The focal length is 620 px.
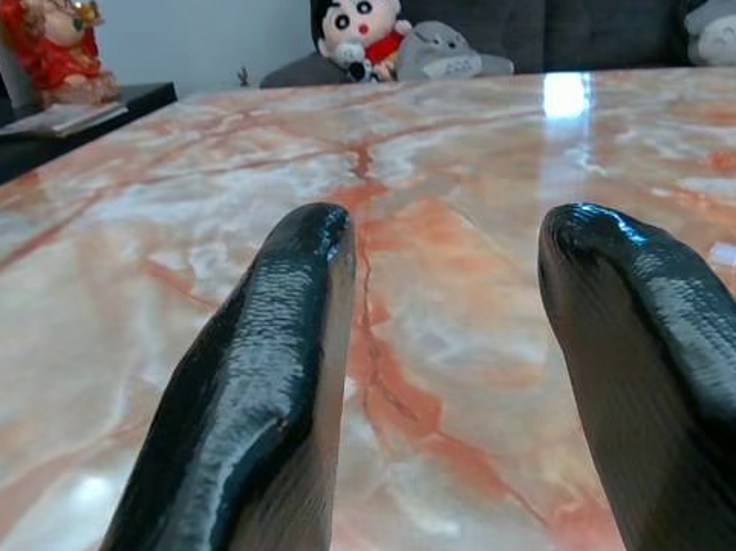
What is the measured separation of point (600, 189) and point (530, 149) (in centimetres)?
10.4

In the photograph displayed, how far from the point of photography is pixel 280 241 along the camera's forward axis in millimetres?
81

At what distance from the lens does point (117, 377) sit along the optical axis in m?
0.288

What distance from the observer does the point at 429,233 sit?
1.280 ft

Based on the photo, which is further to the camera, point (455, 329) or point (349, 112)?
point (349, 112)

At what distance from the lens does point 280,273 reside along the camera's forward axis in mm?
72

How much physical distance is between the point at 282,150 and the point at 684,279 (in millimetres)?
539

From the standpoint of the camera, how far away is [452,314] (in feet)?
1.003

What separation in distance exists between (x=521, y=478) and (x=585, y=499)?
21mm

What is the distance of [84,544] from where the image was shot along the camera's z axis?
209 mm

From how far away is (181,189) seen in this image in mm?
513

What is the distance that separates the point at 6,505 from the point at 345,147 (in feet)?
1.360

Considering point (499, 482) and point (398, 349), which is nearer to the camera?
point (499, 482)

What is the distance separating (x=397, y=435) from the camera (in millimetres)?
239

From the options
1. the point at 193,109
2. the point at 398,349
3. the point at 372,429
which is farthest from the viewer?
the point at 193,109

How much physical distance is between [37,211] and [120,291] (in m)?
0.204

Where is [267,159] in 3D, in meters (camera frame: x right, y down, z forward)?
(-0.093, -0.107, 0.562)

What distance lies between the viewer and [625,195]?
1.357ft

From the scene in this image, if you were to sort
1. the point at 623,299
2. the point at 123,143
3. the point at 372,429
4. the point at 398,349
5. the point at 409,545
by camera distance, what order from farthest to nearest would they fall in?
the point at 123,143 > the point at 398,349 > the point at 372,429 > the point at 409,545 > the point at 623,299

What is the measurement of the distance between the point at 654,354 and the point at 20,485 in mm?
244

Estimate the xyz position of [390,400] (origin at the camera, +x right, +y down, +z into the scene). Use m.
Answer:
(0.009, 0.051, 0.256)

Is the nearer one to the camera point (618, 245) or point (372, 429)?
point (618, 245)

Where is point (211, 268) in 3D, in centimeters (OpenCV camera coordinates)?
(-9.5, -0.5, 37.4)
